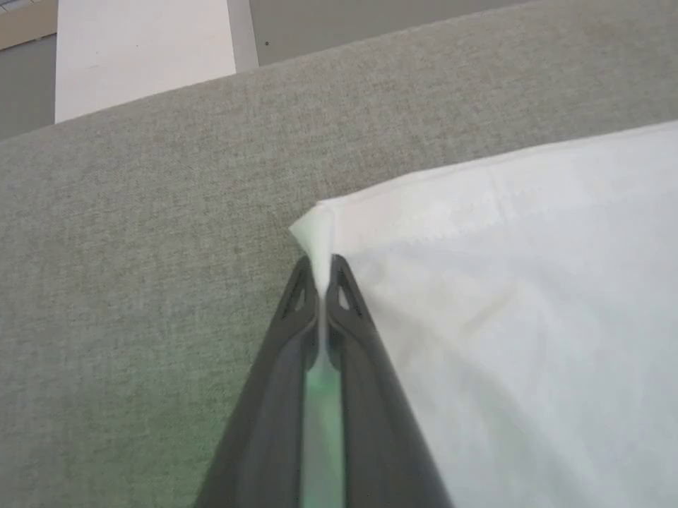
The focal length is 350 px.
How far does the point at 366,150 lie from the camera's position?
124 millimetres

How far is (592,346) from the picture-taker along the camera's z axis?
11.2cm

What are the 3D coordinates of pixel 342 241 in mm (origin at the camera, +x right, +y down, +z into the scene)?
(1, -4, 119)

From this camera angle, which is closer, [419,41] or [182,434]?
[182,434]

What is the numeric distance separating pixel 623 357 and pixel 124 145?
190mm

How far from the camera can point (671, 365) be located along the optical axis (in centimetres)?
11.0

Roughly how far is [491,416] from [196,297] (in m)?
0.098

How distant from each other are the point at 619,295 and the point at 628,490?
0.056m

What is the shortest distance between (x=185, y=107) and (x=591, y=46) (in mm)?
159

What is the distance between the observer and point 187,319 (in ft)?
0.369

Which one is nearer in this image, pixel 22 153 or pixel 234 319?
pixel 234 319

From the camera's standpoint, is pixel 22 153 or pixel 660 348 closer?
pixel 660 348

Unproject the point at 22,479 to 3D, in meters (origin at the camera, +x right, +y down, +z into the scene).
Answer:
(-0.106, 0.076, 0.105)

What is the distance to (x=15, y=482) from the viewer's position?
10.5cm

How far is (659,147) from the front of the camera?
123mm

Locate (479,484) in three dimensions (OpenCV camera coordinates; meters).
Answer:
(0.040, 0.066, 0.103)

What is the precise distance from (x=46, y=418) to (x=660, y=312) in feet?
0.665

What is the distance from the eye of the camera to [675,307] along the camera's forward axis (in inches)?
4.48

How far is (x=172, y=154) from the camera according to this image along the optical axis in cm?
12.9

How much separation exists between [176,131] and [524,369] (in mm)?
149

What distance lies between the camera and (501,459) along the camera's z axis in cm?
10.4
